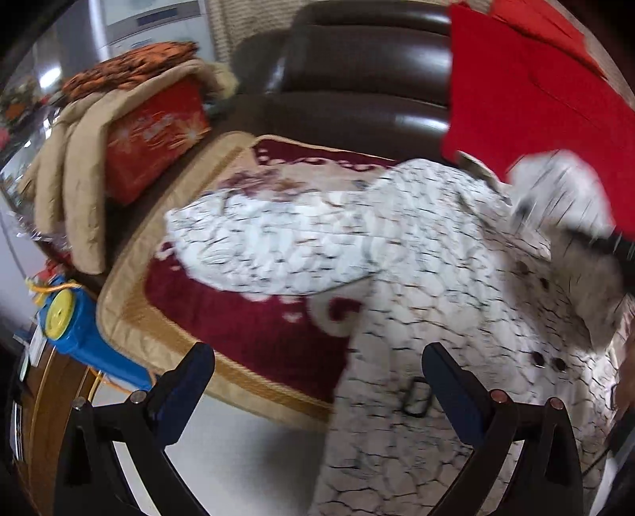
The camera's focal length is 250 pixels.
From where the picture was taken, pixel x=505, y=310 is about 9 inches away.
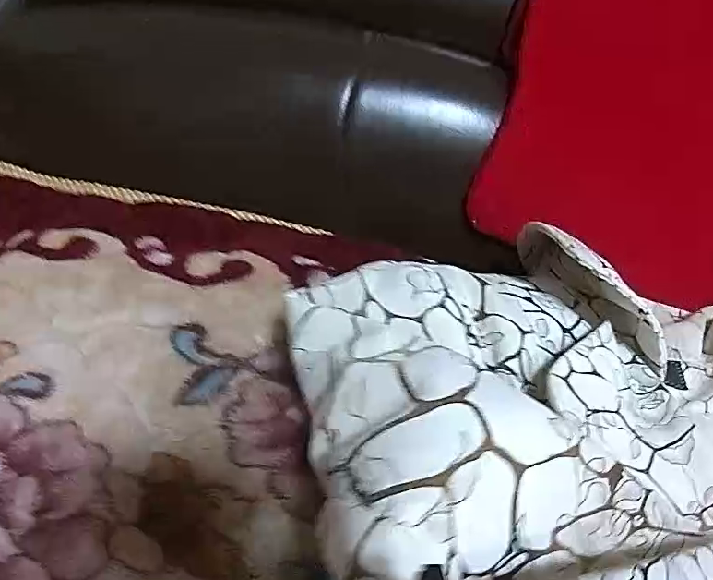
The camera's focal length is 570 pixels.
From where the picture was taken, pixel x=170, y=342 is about 12 inches away.
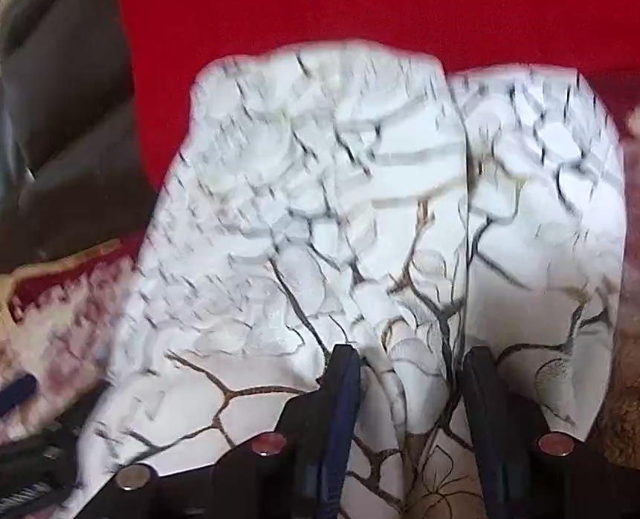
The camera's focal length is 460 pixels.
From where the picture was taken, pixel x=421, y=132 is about 7 inches away.
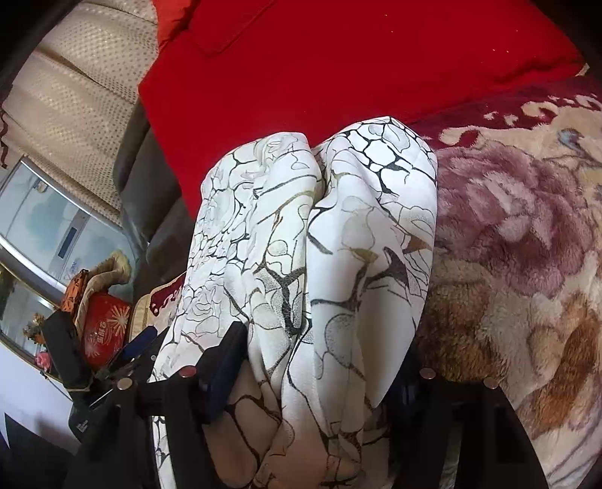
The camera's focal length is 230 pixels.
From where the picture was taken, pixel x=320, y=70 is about 10 inches away.
